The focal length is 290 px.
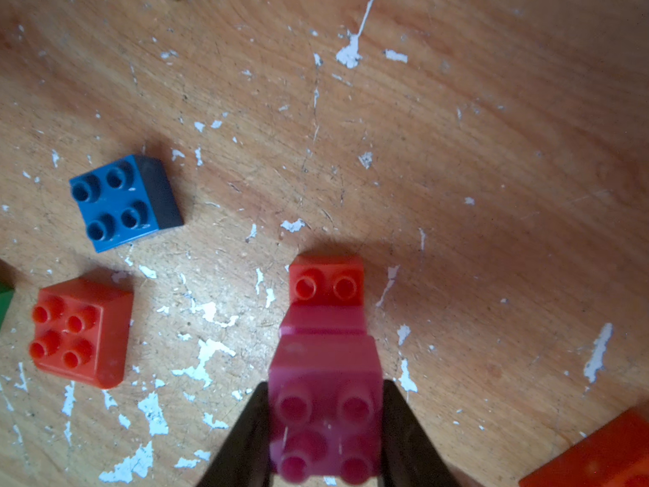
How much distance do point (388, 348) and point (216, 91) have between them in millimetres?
140

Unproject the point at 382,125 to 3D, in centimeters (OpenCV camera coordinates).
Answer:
(2.6, -5.0, 12.8)

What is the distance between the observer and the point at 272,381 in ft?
0.241

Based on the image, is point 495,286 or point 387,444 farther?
point 495,286

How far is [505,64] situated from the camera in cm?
12.2

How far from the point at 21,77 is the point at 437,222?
210 millimetres

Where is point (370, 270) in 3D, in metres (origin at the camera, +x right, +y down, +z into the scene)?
(0.022, 0.012, 0.137)

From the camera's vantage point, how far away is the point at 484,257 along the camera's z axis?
13.3cm

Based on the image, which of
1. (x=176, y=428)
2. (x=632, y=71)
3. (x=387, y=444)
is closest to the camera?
(x=387, y=444)

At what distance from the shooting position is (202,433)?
0.156 meters

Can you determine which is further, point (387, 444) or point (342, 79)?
point (342, 79)

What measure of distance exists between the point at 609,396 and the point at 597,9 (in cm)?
16.3

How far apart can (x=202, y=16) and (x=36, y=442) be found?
229 mm

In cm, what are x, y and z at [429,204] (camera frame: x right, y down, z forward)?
(4.9, -1.7, 13.2)

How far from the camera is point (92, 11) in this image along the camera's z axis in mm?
130

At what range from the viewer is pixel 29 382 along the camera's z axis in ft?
0.522

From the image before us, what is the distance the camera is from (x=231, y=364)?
0.490 feet

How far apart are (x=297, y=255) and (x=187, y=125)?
77 mm

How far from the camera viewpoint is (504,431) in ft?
0.474

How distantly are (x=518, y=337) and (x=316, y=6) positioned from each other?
170 mm

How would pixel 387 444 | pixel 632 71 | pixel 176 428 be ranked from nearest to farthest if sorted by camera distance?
1. pixel 387 444
2. pixel 632 71
3. pixel 176 428

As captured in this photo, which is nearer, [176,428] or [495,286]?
[495,286]

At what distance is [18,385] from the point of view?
0.524 feet
